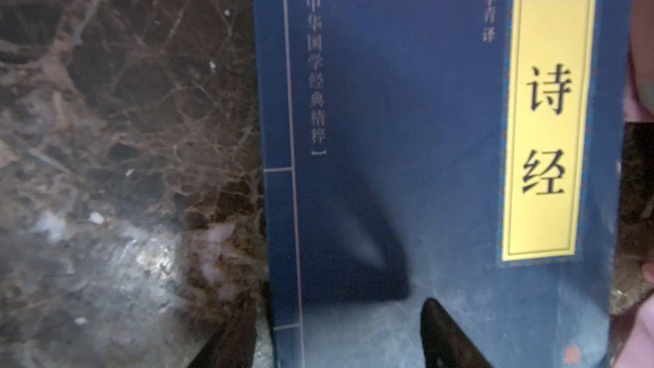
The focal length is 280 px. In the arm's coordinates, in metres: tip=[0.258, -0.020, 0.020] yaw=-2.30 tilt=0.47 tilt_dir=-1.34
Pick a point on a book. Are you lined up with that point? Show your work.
Book: at (443, 55)
Spot straight below the gripper: (330, 310)
Error right in the picture ≈ 0.036 m
Error up in the picture ≈ 0.080 m
Picture right, in the arm's axes = (cos(yaw), sin(yaw)) = (cos(-2.30), sin(-2.30)) = (-0.666, -0.746)
Picture up, in the arm's axes = (-sin(yaw), cos(yaw)) = (0.746, -0.666)
Move = error right × picture right + error up × picture up = 0.036 × (-0.666, -0.746) + 0.080 × (0.746, -0.666) = (0.036, -0.080) m
Goal = tip + move = (0.258, -0.020) + (0.036, -0.080) = (0.294, -0.100) m
Length of the move = √(0.036² + (-0.080)²) = 0.088 m
Lined up (within 0.02 m)? 0.088 ≥ 0.02, so no
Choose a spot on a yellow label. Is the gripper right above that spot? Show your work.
Yellow label: at (552, 15)
Spot straight below the gripper: (330, 310)
Error right in the picture ≈ 0.075 m
Error up in the picture ≈ 0.094 m
Picture right, in the arm's axes = (cos(yaw), sin(yaw)) = (cos(-2.30), sin(-2.30)) = (-0.666, -0.746)
Picture up, in the arm's axes = (-sin(yaw), cos(yaw)) = (0.746, -0.666)
Move = error right × picture right + error up × picture up = 0.075 × (-0.666, -0.746) + 0.094 × (0.746, -0.666) = (0.020, -0.119) m
Goal = tip + move = (0.258, -0.020) + (0.020, -0.119) = (0.278, -0.139) m
Length of the move = √(0.020² + (-0.119)²) = 0.121 m
Lined up (within 0.02 m)? 0.121 ≥ 0.02, so no
